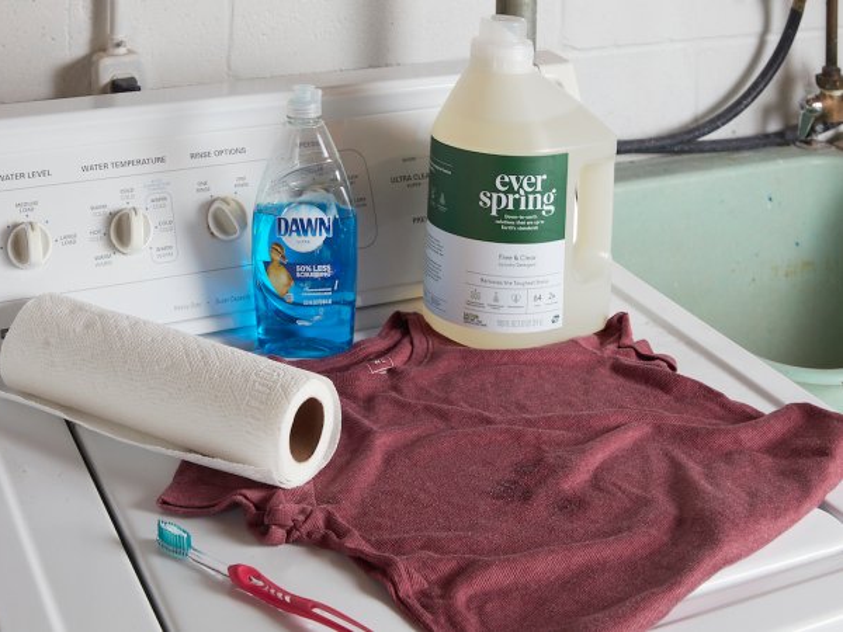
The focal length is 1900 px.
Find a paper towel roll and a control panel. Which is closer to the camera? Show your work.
Paper towel roll: pixel (172, 391), depth ≈ 143.5 cm
Control panel: pixel (155, 202), depth ≈ 160.0 cm
Comparison: 143.5 < 160.0
Closer to the camera: paper towel roll
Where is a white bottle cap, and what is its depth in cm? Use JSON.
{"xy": [503, 42], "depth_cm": 156.5}
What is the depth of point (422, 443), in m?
1.47
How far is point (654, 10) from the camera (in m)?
2.00
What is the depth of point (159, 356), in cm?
145.2
